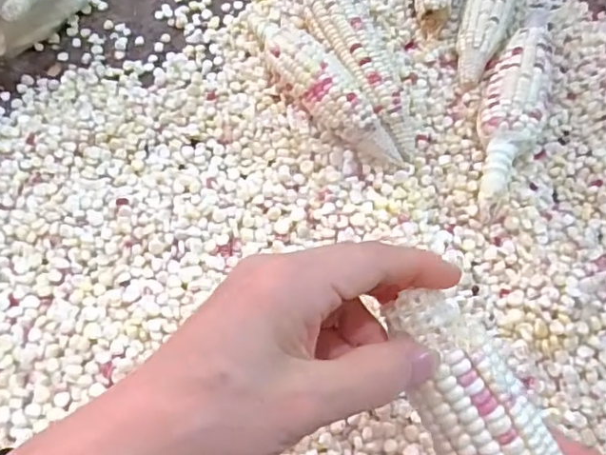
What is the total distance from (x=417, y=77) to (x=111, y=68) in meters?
0.283

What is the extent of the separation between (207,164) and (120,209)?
0.083m

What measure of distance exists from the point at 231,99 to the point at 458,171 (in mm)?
203

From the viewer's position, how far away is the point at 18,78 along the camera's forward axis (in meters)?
0.531

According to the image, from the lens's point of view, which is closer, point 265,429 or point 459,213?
point 265,429

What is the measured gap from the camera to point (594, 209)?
0.470 m

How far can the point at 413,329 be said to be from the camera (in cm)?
21.7

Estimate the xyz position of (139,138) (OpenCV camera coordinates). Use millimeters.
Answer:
(-141, -77, 494)

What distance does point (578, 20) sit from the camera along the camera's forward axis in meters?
0.566

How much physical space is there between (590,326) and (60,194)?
1.338ft

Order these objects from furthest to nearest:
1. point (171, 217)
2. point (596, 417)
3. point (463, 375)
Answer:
point (171, 217)
point (596, 417)
point (463, 375)

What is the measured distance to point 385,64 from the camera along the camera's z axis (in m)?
0.467

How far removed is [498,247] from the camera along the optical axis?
1.417ft

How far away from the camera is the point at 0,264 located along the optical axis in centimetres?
42.2

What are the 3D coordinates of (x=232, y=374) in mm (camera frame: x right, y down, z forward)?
(-22, 45, 175)

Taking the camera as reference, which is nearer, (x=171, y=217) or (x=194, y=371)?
(x=194, y=371)

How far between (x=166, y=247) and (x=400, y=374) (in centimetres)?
27.6

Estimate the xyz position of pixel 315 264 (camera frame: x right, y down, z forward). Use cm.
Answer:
(0.4, 1.2, 19.1)

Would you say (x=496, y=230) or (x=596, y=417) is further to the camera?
(x=496, y=230)

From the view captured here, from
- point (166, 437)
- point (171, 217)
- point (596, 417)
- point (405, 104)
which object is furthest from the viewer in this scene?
point (405, 104)

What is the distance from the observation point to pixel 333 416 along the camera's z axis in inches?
7.17

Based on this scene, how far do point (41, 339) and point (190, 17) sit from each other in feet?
1.106

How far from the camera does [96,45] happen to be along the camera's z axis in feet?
1.828
